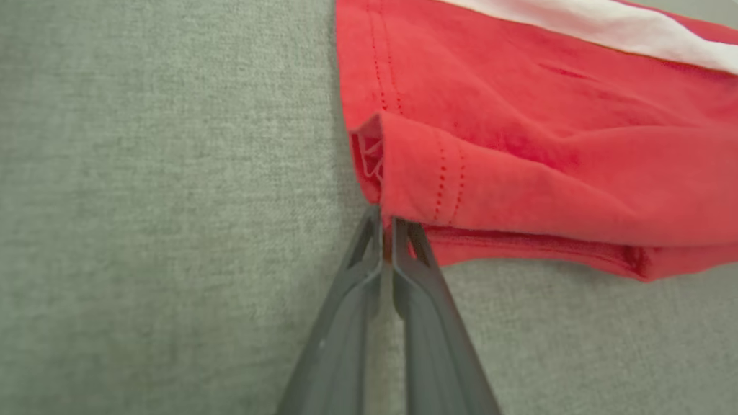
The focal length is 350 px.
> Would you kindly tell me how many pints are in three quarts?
Six pints
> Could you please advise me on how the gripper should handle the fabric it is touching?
Pinch the edge gently and lift it slowly so the fabric doesn't slip or stretch.
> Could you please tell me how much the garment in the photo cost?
The photo can't show that.
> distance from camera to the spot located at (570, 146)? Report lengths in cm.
11.9 cm
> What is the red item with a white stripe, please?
A piece of clothing
